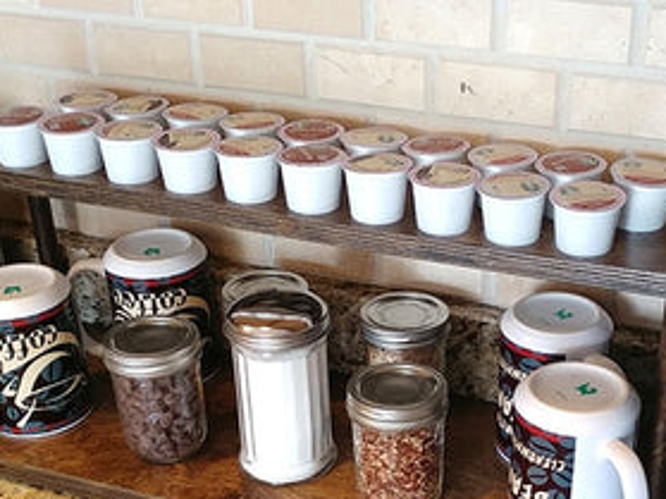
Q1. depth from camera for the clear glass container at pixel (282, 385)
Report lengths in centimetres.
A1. 115.8 centimetres.

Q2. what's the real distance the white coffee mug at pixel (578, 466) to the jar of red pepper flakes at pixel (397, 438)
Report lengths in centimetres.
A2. 12.9 centimetres.

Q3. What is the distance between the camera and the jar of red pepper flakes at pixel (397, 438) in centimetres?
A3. 112.2 centimetres.

